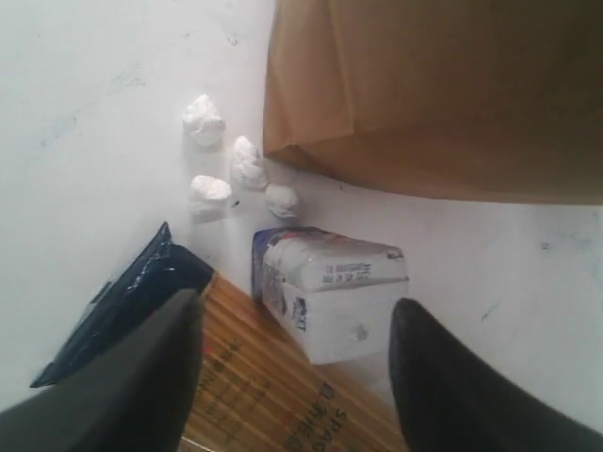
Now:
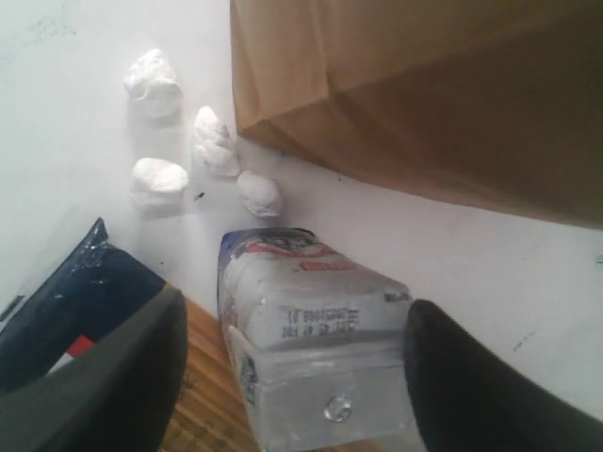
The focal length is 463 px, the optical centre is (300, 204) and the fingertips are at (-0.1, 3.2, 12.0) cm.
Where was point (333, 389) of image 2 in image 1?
[356, 317]
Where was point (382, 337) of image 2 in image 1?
[387, 282]
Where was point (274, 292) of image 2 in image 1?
[315, 254]
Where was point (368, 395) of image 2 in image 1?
[378, 321]
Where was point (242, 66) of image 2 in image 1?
[275, 107]
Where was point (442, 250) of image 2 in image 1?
[422, 240]
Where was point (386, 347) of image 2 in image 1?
[391, 288]
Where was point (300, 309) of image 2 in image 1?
[333, 264]
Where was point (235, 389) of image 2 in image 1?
[269, 350]
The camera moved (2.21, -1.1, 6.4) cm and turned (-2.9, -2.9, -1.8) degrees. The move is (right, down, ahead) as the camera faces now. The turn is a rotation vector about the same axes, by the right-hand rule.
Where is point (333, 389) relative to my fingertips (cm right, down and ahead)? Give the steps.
Match in image 1: (356, 317)
Lens distortion: small
With the camera's turn undone = (356, 317) rotated by (2.9, 2.9, 1.8) degrees = (376, 295)
Disparity in y = 295 - 389 = -94 px
Pixels from centre = 295 - 204 = 91 px
Depth = (focal length * move down - pixels from centre * move ahead) / disparity = (463 * (-1.1) - 91 * 6.4) / (-94) = (-509.3 - 582.4) / (-94) = -1091.7 / (-94) = 11.6 cm
Right of the camera = (x - centre x) * depth / focal length = (333 - 300) * 11.6 / 463 = 0.8 cm
Down from the camera = (y - centre y) * depth / focal length = (389 - 204) * 11.6 / 463 = 4.6 cm
Offset = (right, down, depth) - fingertips = (0.8, 4.6, 11.6) - (-0.1, 3.2, 12.0) = (0.9, 1.4, -0.4) cm
If I closed now, would that point be between the fingertips? maybe
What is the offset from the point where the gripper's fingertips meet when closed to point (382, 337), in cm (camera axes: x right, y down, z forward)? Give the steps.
Match in image 1: (387, 282)
Lens distortion: small
With the camera's turn undone = (387, 282) rotated by (2.9, 2.9, 1.8) degrees = (409, 262)
Disparity in y = 262 - 337 = -75 px
Pixels from centre = 262 - 204 = 58 px
Depth = (focal length * move down - pixels from centre * move ahead) / disparity = (463 * (-1.1) - 58 * 6.4) / (-75) = (-509.3 - 371.2) / (-75) = -880.5 / (-75) = 11.7 cm
Right of the camera = (x - centre x) * depth / focal length = (382 - 300) * 11.7 / 463 = 2.1 cm
Down from the camera = (y - centre y) * depth / focal length = (337 - 204) * 11.7 / 463 = 3.4 cm
Offset = (right, down, depth) - fingertips = (2.1, 3.4, 11.7) - (-0.1, 3.2, 12.0) = (2.2, 0.2, -0.3) cm
If I closed now, would that point be between the fingertips? maybe
